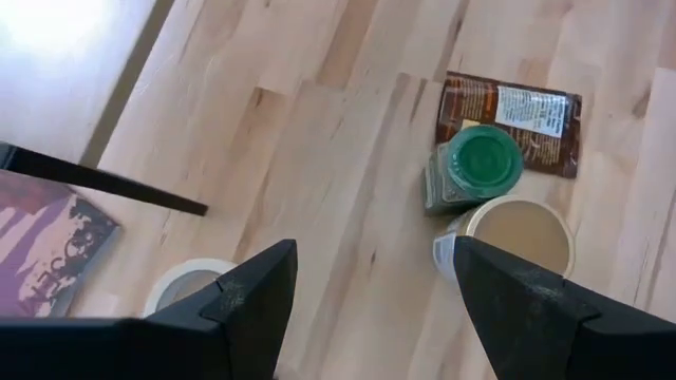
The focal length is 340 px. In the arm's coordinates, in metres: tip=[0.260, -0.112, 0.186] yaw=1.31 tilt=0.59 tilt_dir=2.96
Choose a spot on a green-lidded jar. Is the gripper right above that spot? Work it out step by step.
Green-lidded jar: pixel (481, 164)
Spot straight below the gripper: (365, 267)
Gap right in the picture ~ 0.066 m
Gap up in the picture ~ 0.055 m
Picture right, in the arm's axes = (cos(yaw), sin(yaw)) = (cos(1.31), sin(1.31)) = (0.258, 0.966)
Picture up, in the arm's axes = (-sin(yaw), cos(yaw)) = (-0.966, 0.258)
Move = gap right * picture right + gap up * picture up = 0.066 * (0.258, 0.966) + 0.055 * (-0.966, 0.258) = (-0.036, 0.078) m
Target = tip + move = (0.260, -0.112) + (-0.036, 0.078) = (0.224, -0.034) m
Length of the move = sqrt((-0.036)**2 + 0.078**2) = 0.086 m
Lined up (within 0.02 m)? 0.086 >= 0.02, so no
